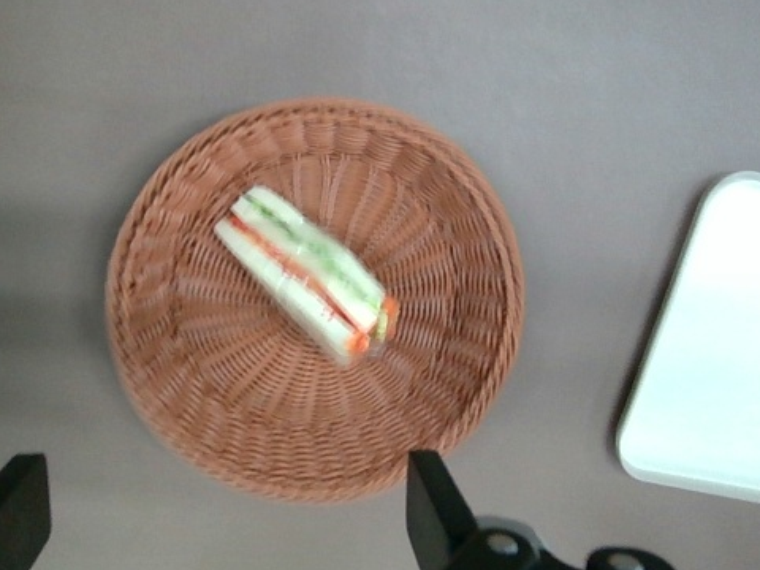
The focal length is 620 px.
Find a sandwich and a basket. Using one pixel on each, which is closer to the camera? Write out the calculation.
Sandwich: at (306, 274), depth ≈ 40.1 cm
Basket: at (254, 414), depth ≈ 48.7 cm
Comparison: 40.1 < 48.7
Closer to the camera: sandwich
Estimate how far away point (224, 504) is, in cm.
52.0
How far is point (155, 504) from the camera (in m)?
0.52
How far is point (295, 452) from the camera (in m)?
0.48
